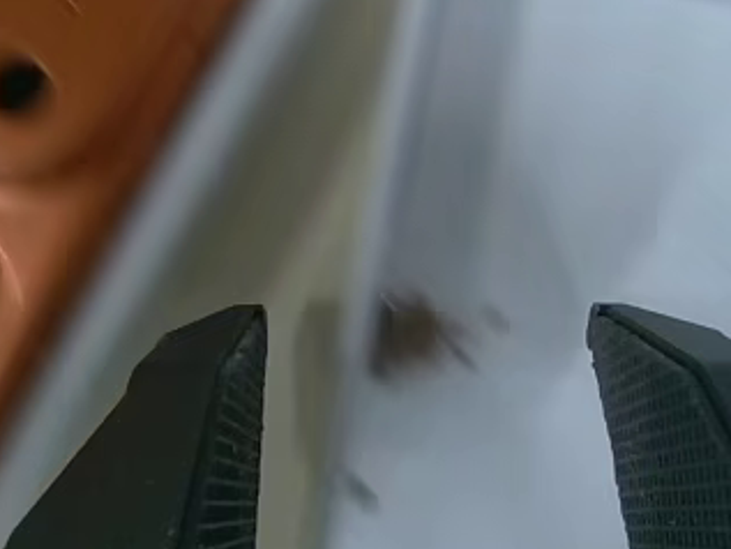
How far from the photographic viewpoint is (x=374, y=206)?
112mm

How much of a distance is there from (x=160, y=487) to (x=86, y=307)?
3.6 cm

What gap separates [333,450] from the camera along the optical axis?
0.348 feet

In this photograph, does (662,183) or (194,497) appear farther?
(662,183)

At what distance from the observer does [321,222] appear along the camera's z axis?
11.1 cm

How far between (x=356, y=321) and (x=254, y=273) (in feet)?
0.044

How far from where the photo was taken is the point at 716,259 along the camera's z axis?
4.56 inches

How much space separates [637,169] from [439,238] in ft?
0.090

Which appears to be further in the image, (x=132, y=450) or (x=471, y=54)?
(x=471, y=54)

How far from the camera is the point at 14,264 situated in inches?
3.62

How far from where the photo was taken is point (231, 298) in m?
0.108

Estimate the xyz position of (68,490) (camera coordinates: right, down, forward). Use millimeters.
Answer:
(-21, 16, 65)

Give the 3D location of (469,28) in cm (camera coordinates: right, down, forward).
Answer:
(1.3, -3.1, 11.6)

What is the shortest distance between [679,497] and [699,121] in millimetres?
59

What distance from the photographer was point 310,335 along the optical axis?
10.9 cm

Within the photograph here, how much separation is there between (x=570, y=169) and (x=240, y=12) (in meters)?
0.045

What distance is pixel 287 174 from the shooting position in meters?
0.111

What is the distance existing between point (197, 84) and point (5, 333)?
33 millimetres

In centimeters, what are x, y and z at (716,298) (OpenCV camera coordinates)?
(4.4, 0.3, 11.5)

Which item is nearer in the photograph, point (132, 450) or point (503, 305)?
point (132, 450)

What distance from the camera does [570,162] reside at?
0.379 feet
